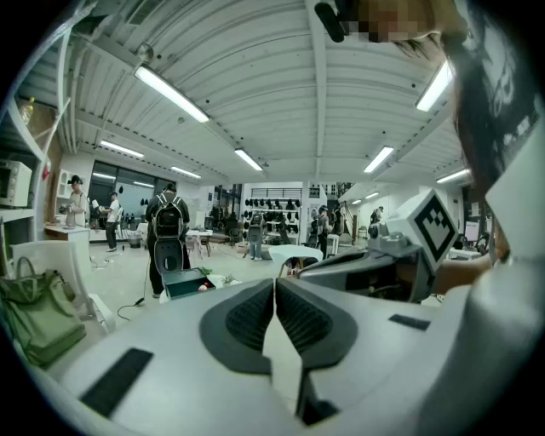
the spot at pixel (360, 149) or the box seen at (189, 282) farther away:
the spot at pixel (360, 149)
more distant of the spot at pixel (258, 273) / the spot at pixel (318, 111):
the spot at pixel (258, 273)
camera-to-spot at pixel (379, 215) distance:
4.29 metres
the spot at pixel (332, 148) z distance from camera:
2.70 metres
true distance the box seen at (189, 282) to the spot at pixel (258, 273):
1.92 metres
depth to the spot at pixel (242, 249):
3.61 metres
